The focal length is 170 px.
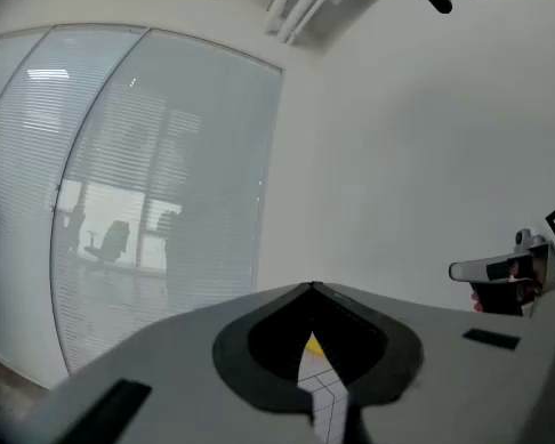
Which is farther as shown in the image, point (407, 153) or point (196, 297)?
point (196, 297)

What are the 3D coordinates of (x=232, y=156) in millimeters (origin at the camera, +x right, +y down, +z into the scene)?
(-247, -340, 875)

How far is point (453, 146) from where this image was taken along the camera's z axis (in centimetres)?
31.2

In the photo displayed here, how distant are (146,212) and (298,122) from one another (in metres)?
1.02

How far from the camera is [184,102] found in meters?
0.76

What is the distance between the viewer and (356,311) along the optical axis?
7.0 centimetres

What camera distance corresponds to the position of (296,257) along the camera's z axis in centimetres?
99.7

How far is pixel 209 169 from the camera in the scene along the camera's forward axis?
82.9cm

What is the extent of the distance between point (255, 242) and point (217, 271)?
0.770 feet

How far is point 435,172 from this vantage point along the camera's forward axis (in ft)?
1.22

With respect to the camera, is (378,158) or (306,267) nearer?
(378,158)

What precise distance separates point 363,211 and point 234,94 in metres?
0.98

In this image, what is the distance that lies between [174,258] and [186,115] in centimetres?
71.5

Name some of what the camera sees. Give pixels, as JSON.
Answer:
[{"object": "corn cob", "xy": [311, 342]}]

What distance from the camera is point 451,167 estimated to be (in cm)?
32.4

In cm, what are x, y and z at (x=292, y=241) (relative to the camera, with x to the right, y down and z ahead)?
(8.7, 11.3, 99.4)

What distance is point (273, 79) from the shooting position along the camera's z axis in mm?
974

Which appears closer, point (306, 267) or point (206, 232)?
point (206, 232)
